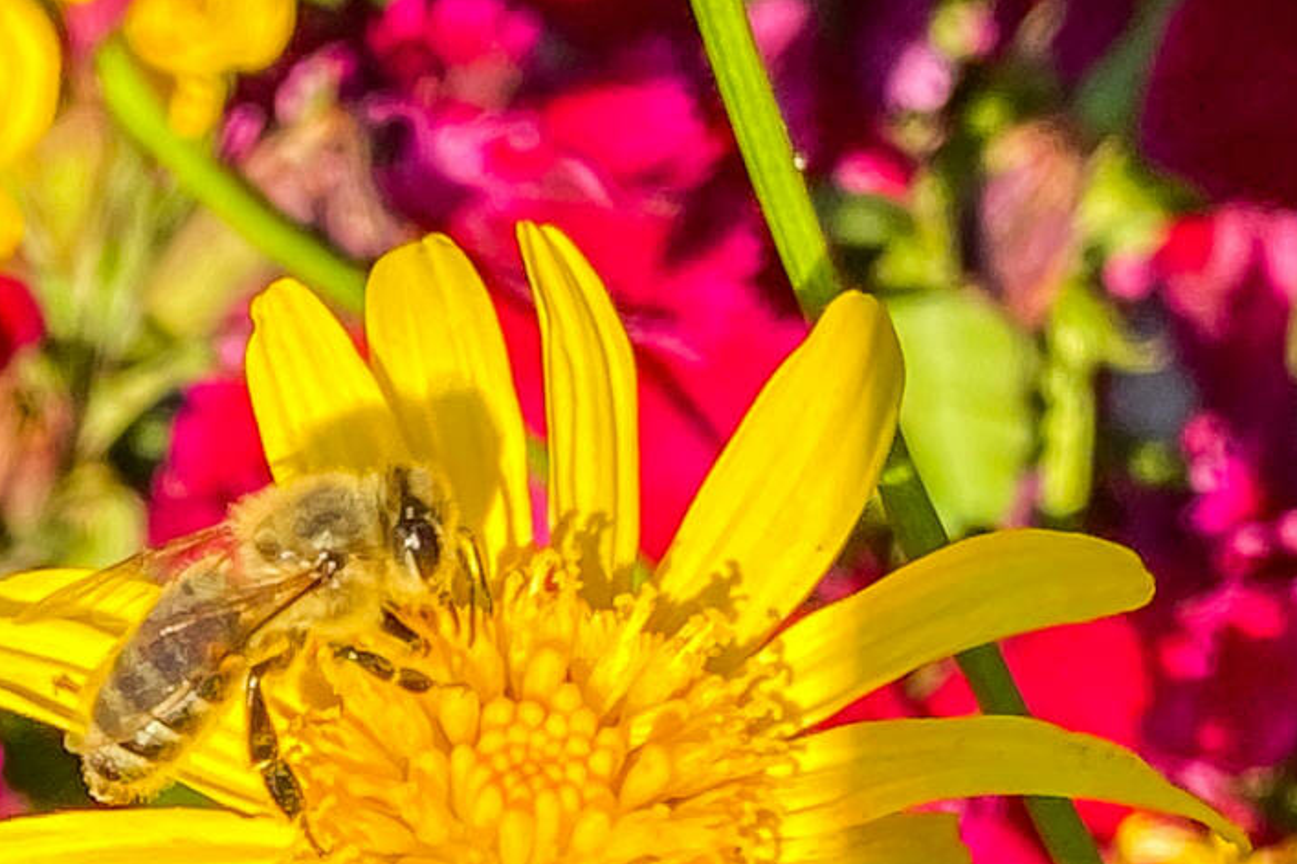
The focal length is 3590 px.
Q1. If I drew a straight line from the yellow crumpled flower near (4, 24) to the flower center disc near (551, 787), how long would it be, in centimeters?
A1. 3.8

